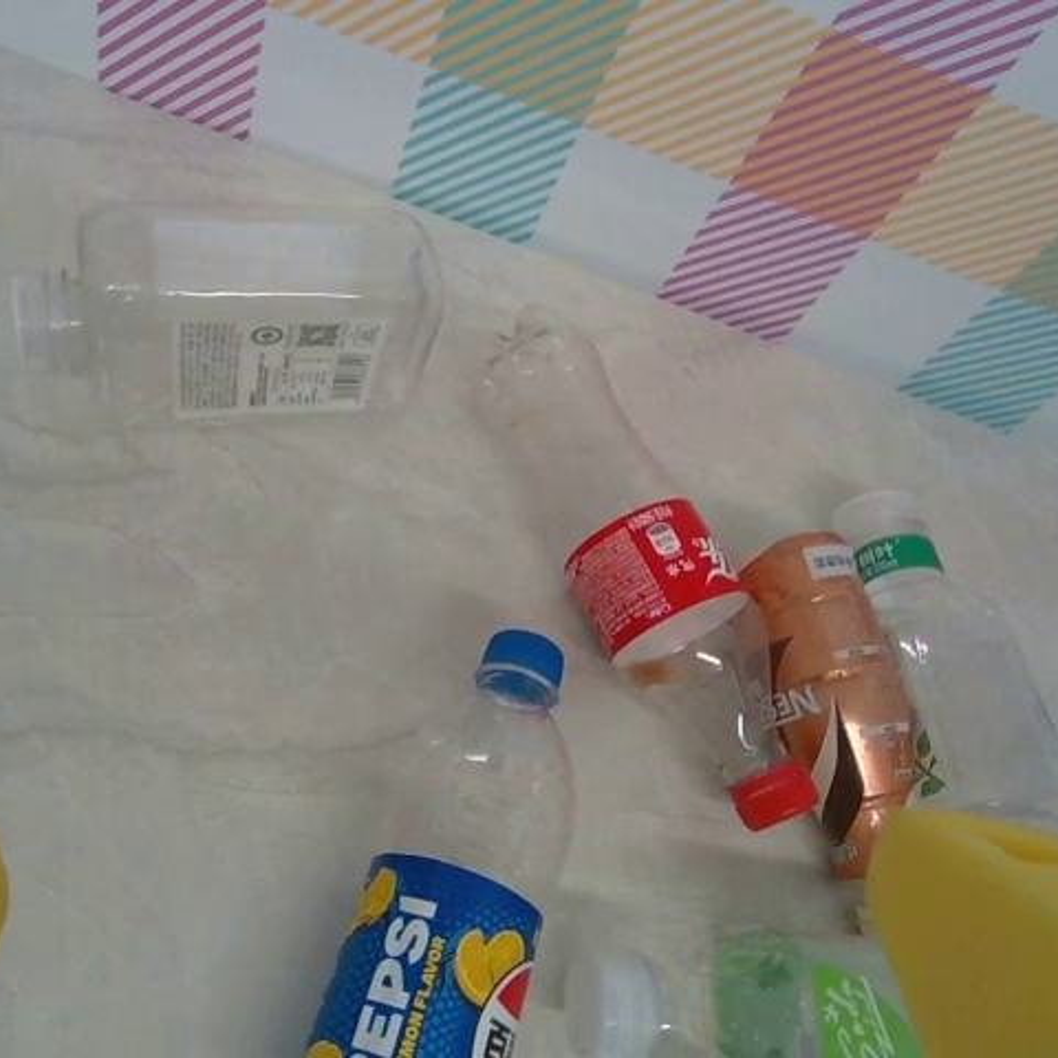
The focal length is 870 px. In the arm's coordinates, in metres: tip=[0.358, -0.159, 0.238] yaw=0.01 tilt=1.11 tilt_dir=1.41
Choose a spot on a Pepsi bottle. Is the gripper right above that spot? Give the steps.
Pepsi bottle: pixel (452, 882)
Where the gripper would land: (205, 1047)
Gap right in the picture ≈ 0.058 m
Gap up in the picture ≈ 0.037 m
Picture right, in the arm's axes = (cos(yaw), sin(yaw)) = (cos(0.01), sin(0.01)) = (1.000, 0.010)
Picture up, in the arm's axes = (-sin(yaw), cos(yaw)) = (-0.010, 1.000)
Move = gap right * picture right + gap up * picture up = 0.058 * (1.000, 0.010) + 0.037 * (-0.010, 1.000) = (0.058, 0.038) m
Goal = tip + move = (0.358, -0.159) + (0.058, 0.038) = (0.416, -0.121) m
Distance to move = sqrt(0.058^2 + 0.038^2) = 0.069 m
Lined up (within 0.02 m)? 0.069 >= 0.02, so no
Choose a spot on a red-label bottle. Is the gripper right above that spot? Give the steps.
Red-label bottle: pixel (651, 578)
Where the gripper would land: (205, 1047)
Gap right in the picture ≈ 0.142 m
Gap up in the picture ≈ 0.155 m
Picture right, in the arm's axes = (cos(yaw), sin(yaw)) = (cos(0.01), sin(0.01)) = (1.000, 0.010)
Picture up, in the arm's axes = (-sin(yaw), cos(yaw)) = (-0.010, 1.000)
Move = gap right * picture right + gap up * picture up = 0.142 * (1.000, 0.010) + 0.155 * (-0.010, 1.000) = (0.140, 0.156) m
Goal = tip + move = (0.358, -0.159) + (0.140, 0.156) = (0.498, -0.003) m
Distance to move = sqrt(0.140^2 + 0.156^2) = 0.210 m
Lined up (within 0.02 m)? 0.210 >= 0.02, so no
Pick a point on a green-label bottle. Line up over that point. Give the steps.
Green-label bottle: pixel (794, 1003)
Where the gripper would land: (205, 1047)
Gap right in the picture ≈ 0.167 m
Gap up in the picture ≈ 0.008 m
Picture right, in the arm's axes = (cos(yaw), sin(yaw)) = (cos(0.01), sin(0.01)) = (1.000, 0.010)
Picture up, in the arm's axes = (-sin(yaw), cos(yaw)) = (-0.010, 1.000)
Move = gap right * picture right + gap up * picture up = 0.167 * (1.000, 0.010) + 0.008 * (-0.010, 1.000) = (0.167, 0.010) m
Goal = tip + move = (0.358, -0.159) + (0.167, 0.010) = (0.525, -0.149) m
Distance to move = sqrt(0.167^2 + 0.010^2) = 0.167 m
Already lined up (within 0.02 m)? 0.167 >= 0.02, so no
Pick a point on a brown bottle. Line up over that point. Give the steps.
Brown bottle: pixel (832, 695)
Where the gripper would land: (205, 1047)
Gap right in the picture ≈ 0.218 m
Gap up in the picture ≈ 0.118 m
Picture right, in the arm's axes = (cos(yaw), sin(yaw)) = (cos(0.01), sin(0.01)) = (1.000, 0.010)
Picture up, in the arm's axes = (-sin(yaw), cos(yaw)) = (-0.010, 1.000)
Move = gap right * picture right + gap up * picture up = 0.218 * (1.000, 0.010) + 0.118 * (-0.010, 1.000) = (0.217, 0.120) m
Goal = tip + move = (0.358, -0.159) + (0.217, 0.120) = (0.575, -0.039) m
Distance to move = sqrt(0.217^2 + 0.120^2) = 0.248 m
Already lined up (within 0.02 m)? 0.248 >= 0.02, so no
